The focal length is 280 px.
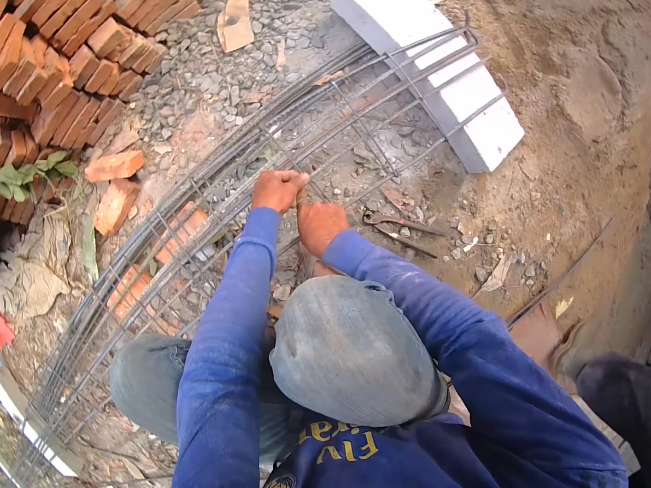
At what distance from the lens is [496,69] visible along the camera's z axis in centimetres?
59.9

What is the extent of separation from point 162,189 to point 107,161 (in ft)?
0.57

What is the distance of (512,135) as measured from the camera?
1.907 feet

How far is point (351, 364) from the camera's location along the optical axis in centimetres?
19.3

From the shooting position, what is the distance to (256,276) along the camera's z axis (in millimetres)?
376

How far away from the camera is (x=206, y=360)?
280mm

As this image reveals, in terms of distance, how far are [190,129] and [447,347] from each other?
27.64 inches

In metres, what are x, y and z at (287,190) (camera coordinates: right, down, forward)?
(-0.063, -0.089, 0.462)

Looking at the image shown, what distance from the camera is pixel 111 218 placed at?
0.55 m

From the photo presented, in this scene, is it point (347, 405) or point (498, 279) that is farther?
point (498, 279)

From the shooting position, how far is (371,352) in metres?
0.20

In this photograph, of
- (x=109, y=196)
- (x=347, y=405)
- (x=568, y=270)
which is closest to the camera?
(x=347, y=405)

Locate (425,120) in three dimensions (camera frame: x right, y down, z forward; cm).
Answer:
(25.2, -31.8, 64.3)

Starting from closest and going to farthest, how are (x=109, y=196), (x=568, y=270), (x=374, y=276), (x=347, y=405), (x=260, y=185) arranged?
1. (x=347, y=405)
2. (x=374, y=276)
3. (x=260, y=185)
4. (x=109, y=196)
5. (x=568, y=270)

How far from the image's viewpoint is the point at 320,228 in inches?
17.78

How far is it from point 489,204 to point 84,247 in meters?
1.16

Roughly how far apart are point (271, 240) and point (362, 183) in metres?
0.32

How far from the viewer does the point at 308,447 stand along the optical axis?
0.884ft

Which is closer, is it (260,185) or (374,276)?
(374,276)

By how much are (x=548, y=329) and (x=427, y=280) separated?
70.2 centimetres

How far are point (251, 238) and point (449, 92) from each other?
1.761 feet

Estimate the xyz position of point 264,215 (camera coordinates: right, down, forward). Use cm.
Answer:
(-9.2, -4.3, 42.2)

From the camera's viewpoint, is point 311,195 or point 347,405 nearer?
point 347,405
